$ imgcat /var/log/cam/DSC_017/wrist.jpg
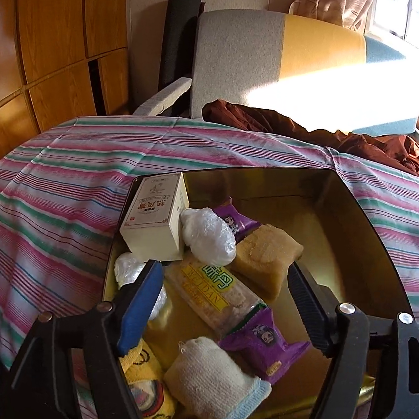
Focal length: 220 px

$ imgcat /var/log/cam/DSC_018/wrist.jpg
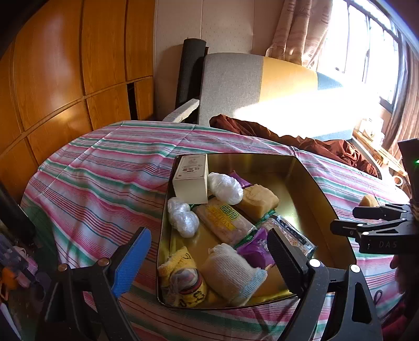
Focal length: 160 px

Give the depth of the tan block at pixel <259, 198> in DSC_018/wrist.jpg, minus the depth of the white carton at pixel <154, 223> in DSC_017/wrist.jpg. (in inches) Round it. 3in.
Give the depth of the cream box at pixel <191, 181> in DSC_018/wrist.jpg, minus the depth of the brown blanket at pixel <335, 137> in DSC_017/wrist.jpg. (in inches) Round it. -8in.
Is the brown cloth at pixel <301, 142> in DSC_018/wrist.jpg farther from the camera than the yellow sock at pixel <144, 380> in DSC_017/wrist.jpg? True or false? True.
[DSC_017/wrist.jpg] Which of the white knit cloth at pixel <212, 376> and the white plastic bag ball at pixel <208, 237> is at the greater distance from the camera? The white plastic bag ball.
